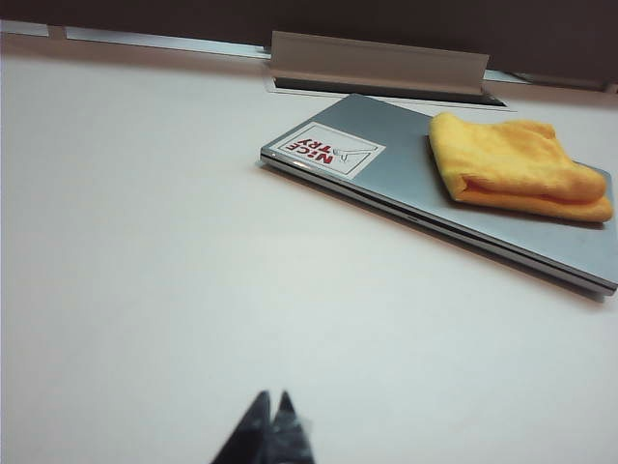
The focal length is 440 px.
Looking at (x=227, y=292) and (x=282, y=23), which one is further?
(x=282, y=23)

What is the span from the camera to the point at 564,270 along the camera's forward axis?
0.34 meters

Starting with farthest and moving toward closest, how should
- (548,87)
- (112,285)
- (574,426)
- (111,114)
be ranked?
(548,87) > (111,114) > (112,285) > (574,426)

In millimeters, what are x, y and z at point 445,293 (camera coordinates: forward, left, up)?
(322, -94, -44)

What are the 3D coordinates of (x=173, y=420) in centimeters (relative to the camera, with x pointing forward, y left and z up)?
(21.9, 7.2, -9.3)

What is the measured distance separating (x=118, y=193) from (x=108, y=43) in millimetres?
433

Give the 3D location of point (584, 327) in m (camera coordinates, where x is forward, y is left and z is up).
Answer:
(0.314, -0.191, -0.067)

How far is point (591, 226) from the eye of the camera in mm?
393

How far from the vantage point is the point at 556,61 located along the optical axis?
2.637 ft

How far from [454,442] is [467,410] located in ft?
0.07

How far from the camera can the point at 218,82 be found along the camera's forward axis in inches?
24.01

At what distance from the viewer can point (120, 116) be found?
1.579ft

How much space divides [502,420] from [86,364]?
0.23 metres

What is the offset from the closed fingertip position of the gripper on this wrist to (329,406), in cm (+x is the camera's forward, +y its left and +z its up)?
(14.1, -1.6, -5.5)

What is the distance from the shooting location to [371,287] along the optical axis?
0.32m

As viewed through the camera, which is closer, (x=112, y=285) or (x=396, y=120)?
(x=112, y=285)

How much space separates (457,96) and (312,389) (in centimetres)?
61.4

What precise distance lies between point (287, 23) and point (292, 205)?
16.83 inches

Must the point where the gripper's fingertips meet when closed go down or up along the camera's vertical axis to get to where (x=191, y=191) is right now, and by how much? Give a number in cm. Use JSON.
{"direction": "up", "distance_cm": 7.4}

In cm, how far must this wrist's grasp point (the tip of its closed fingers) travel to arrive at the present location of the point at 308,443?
14.1

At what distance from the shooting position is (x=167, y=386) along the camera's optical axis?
0.23m

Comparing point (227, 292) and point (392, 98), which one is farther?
point (392, 98)

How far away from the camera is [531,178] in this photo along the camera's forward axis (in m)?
0.39

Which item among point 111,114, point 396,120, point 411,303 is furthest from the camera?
point 396,120

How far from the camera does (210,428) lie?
218 mm

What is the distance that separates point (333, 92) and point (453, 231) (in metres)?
0.36

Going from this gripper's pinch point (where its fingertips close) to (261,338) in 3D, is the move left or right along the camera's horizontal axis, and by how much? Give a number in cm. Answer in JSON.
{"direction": "left", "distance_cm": 2.5}
